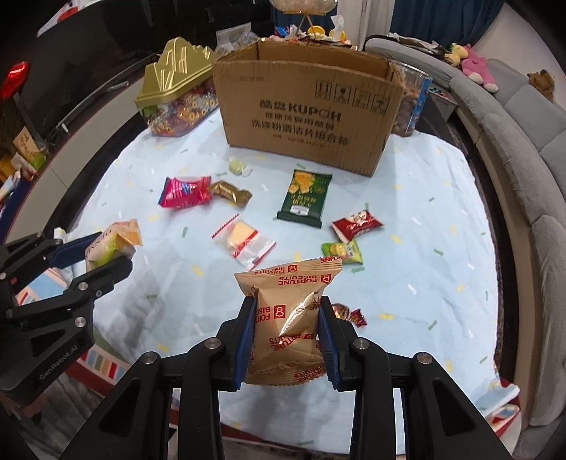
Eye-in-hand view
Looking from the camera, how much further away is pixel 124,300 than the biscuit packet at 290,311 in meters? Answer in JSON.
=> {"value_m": 0.108}
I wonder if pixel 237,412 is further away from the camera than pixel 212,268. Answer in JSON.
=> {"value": false}
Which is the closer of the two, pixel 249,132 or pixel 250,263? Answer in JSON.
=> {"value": "pixel 250,263"}
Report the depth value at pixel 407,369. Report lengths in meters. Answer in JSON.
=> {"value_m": 0.061}
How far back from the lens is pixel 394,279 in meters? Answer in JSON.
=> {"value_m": 0.217}
